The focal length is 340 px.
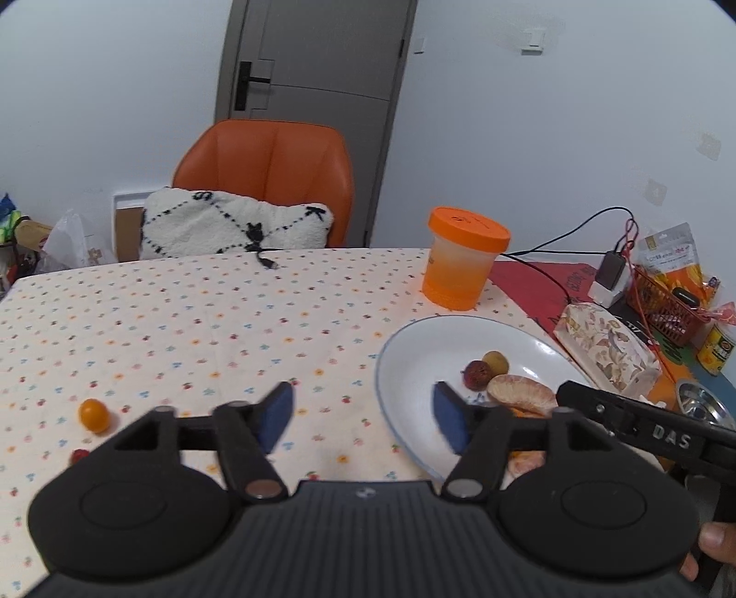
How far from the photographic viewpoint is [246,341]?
30.6 centimetres

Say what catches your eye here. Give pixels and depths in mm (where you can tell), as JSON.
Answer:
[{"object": "plate", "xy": [391, 359], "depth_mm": 270}, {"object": "orange chair", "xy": [267, 180], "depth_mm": 843}, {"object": "small orange fruit", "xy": [94, 415], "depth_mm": 178}, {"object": "tabletop", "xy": [184, 331], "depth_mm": 298}, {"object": "small red fruit", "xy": [79, 456]}, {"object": "white cushion", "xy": [230, 228], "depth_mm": 731}]

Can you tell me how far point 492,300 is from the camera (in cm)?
45.4

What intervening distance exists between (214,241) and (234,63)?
1.054 m

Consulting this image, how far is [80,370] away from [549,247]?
3.531ft

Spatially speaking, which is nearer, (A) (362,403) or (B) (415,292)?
(A) (362,403)

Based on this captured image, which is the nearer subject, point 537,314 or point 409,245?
point 537,314

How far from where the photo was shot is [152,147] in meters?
1.212

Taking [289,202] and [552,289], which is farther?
[289,202]

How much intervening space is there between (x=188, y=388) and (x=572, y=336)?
42.6cm

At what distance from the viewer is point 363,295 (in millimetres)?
412

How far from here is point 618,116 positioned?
0.603 metres

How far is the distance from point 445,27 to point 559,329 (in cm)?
147.1

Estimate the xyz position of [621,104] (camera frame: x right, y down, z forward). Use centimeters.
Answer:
(66.7, -53.1, 58.3)

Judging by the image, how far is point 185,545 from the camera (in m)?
0.041

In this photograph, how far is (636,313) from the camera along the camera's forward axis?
1.825 feet

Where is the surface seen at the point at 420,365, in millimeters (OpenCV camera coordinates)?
(48, 50, 295)

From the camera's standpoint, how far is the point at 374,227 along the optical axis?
1906 mm
